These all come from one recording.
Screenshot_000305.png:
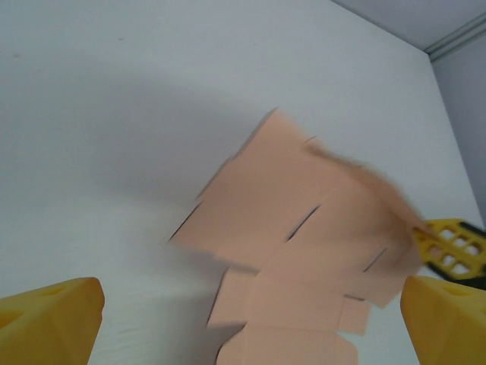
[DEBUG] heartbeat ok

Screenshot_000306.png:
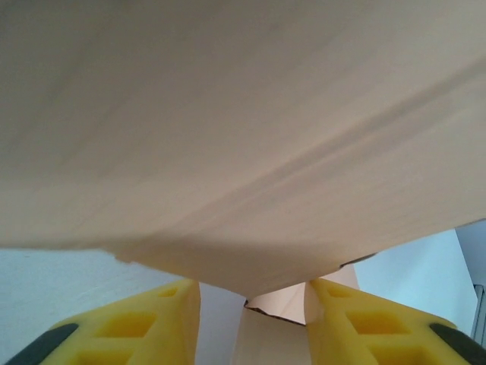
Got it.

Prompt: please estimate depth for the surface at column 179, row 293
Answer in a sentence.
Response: The image puts the surface at column 179, row 293 at a depth of 7.9 cm.

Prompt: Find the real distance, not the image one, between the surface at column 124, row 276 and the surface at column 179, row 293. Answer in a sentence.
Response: Going straight from the surface at column 124, row 276 to the surface at column 179, row 293 covers 5.8 cm.

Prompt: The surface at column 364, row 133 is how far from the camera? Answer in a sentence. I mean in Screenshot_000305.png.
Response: The distance between the lens and the surface at column 364, row 133 is 47.2 cm.

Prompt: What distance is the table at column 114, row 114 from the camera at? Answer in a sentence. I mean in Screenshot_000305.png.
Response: The z-distance from the camera to the table at column 114, row 114 is 24.8 cm.

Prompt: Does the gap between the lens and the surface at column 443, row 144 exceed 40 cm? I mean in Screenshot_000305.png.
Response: yes

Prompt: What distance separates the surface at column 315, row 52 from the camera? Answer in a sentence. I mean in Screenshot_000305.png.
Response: The camera sees the surface at column 315, row 52 at a depth of 45.7 cm.

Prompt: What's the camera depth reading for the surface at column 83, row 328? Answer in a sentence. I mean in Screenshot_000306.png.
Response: Measured from the camera, the surface at column 83, row 328 is 6.3 cm away.

